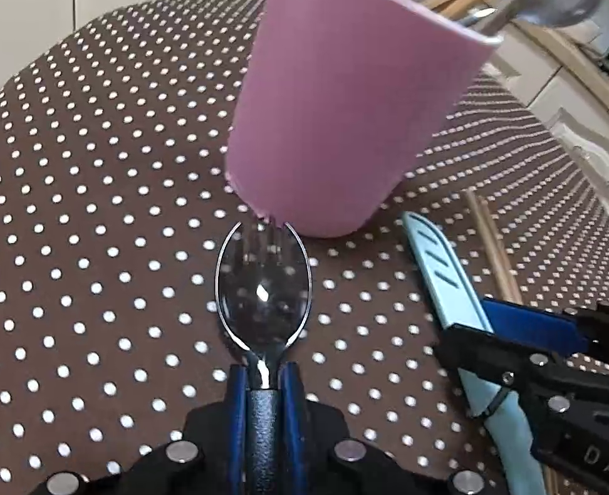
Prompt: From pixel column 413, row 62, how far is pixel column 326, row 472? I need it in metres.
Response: 0.107 metres

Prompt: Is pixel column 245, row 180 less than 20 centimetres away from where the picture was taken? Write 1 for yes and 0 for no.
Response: 1

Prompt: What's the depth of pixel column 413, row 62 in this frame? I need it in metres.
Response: 0.098 metres

